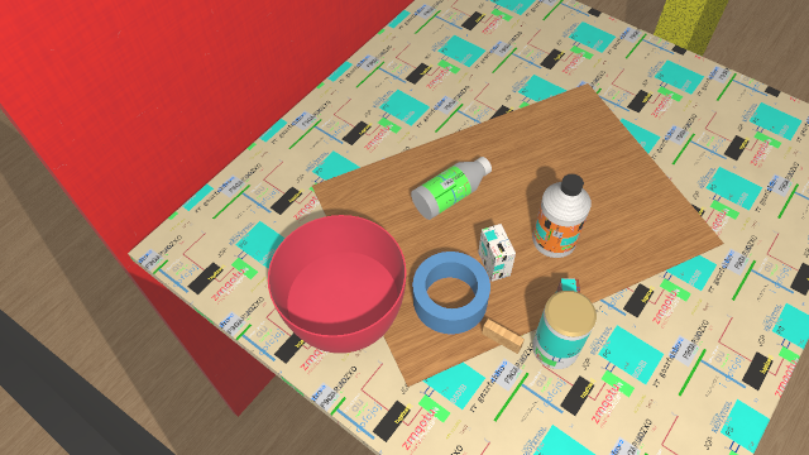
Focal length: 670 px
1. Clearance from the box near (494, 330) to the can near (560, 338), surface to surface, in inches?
0.6
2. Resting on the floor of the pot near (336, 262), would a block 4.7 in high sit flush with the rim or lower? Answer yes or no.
No.
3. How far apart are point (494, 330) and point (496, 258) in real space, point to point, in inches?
4.0
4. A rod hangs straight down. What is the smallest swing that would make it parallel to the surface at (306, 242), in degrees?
7
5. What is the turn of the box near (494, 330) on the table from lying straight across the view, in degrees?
33
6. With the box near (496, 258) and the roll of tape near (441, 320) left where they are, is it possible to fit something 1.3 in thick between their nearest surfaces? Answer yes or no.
No.
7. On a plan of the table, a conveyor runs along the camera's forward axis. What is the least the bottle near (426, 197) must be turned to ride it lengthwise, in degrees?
55
